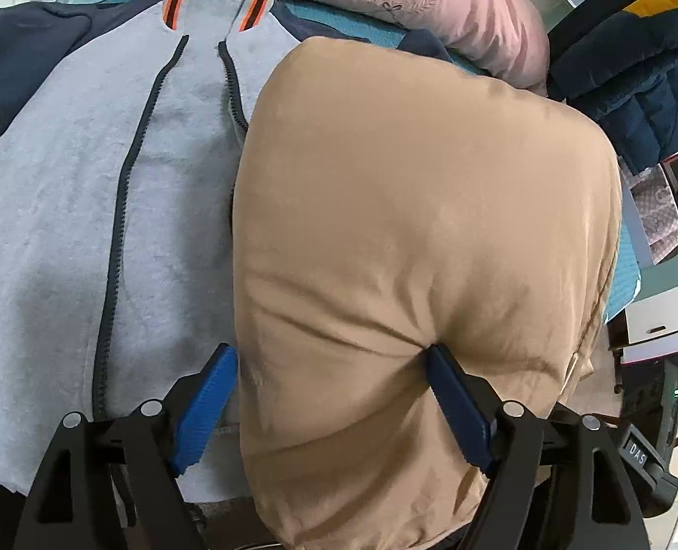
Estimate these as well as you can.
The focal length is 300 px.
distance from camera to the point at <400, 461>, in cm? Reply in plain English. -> 10.2cm, roughly.
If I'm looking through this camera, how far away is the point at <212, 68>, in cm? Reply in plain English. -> Roughly 18.2cm.
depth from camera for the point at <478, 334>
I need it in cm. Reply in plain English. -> The depth is 10.6cm.
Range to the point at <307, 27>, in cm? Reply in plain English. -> I'd say 27.6cm.
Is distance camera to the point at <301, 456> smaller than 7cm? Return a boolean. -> false
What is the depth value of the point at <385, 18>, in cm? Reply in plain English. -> I'd estimate 35.2cm.
